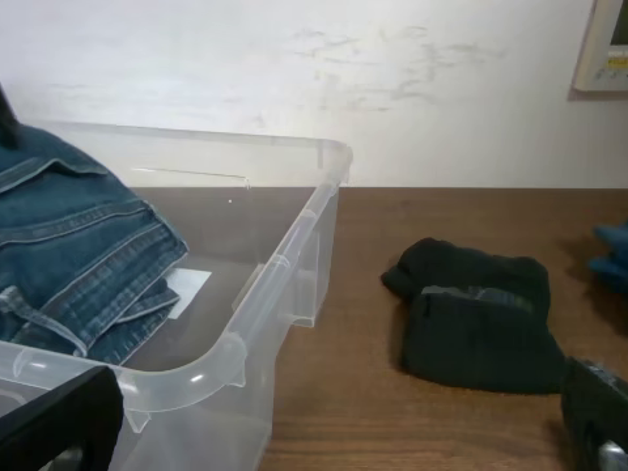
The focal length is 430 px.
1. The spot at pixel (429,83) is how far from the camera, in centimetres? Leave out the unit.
56.2
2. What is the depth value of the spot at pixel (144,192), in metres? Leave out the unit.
0.400
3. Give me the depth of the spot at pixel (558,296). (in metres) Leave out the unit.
0.398
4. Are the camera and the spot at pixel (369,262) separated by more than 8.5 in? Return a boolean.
True
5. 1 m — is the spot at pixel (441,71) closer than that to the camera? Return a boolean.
True
